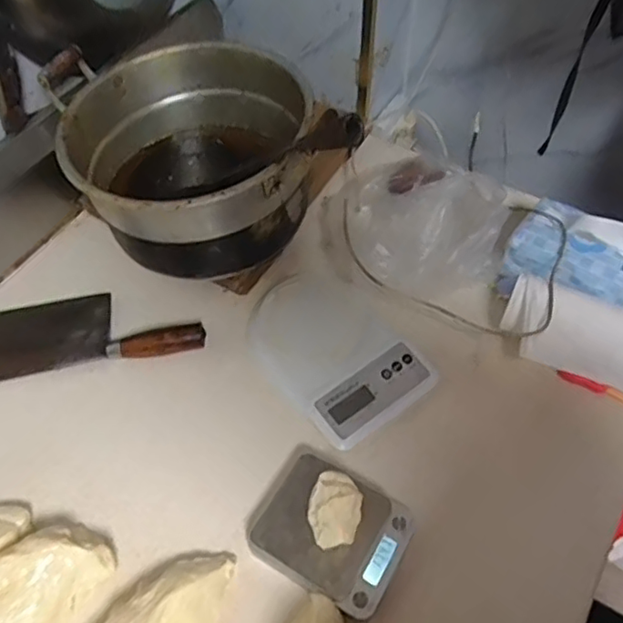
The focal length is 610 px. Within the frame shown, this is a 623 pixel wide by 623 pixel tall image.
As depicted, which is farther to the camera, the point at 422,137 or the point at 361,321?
the point at 422,137

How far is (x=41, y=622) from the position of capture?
51.6cm

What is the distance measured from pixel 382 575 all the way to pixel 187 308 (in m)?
0.37

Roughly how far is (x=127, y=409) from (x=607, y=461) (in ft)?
1.68

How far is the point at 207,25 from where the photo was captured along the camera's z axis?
2.959ft

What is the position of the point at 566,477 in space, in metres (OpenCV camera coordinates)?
(0.263, 0.172, 0.631)

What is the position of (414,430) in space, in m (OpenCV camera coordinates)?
(0.108, 0.124, 0.637)

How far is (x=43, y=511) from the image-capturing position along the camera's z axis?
0.59 meters

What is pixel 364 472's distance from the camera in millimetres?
613

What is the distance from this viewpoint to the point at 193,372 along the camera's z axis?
67.6 cm

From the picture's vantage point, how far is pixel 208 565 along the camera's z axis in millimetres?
543

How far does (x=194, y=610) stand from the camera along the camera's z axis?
1.699 ft

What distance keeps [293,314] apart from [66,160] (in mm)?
288

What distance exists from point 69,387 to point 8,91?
334 mm

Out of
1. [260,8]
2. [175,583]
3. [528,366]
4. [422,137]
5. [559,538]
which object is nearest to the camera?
[175,583]

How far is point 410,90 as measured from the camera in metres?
0.98

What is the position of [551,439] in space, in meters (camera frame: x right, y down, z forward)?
(0.255, 0.136, 0.651)

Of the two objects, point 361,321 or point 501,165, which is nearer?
point 361,321

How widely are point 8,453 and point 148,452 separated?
5.62 inches

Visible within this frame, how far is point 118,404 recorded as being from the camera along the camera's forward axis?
656 mm

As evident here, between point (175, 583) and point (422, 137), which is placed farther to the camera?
point (422, 137)

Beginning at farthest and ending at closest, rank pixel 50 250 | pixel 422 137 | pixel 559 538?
1. pixel 422 137
2. pixel 50 250
3. pixel 559 538

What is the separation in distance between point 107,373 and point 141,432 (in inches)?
3.13
